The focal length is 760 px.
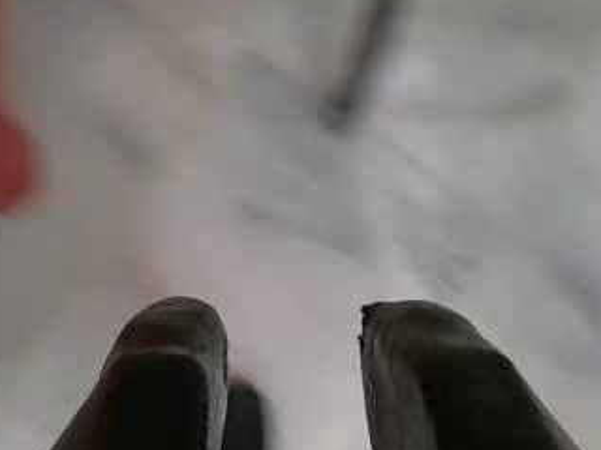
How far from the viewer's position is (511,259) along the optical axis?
2.101 ft

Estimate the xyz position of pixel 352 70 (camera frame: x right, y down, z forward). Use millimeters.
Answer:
(41, -125, 628)

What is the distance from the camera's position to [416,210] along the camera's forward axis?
0.633 metres

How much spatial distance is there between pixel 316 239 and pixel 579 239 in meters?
0.222

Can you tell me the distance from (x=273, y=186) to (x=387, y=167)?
3.74 inches

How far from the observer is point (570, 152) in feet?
2.157

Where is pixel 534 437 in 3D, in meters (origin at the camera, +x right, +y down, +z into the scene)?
(0.020, 0.018, 0.065)

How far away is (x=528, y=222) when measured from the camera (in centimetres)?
64.5

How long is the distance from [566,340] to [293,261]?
0.237 m

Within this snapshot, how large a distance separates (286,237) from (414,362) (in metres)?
0.545

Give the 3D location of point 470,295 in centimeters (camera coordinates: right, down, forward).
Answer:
(13.9, 5.9, 63.4)

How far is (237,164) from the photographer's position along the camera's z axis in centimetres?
61.9

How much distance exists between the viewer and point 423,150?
2.082 ft

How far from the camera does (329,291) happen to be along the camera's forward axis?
0.622 metres

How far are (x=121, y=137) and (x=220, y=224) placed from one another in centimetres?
10.7

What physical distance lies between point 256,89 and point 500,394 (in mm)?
568

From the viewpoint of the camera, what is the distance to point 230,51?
620 millimetres

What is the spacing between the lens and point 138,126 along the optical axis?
61.5 cm
